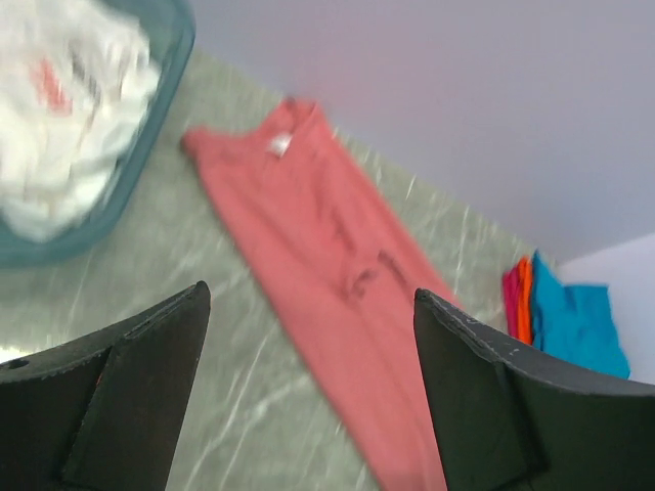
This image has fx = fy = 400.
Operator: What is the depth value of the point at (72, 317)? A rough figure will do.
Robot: Maybe 35 cm.
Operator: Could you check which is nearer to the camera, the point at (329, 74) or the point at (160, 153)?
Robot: The point at (160, 153), it seems.
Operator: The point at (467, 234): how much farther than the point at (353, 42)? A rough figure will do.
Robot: by 25 cm
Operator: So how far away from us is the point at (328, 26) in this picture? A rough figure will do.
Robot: Depth: 51 cm.
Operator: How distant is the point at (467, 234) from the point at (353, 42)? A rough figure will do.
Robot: The distance is about 43 cm.
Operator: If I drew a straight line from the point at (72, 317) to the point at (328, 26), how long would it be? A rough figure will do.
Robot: 44 cm or so.
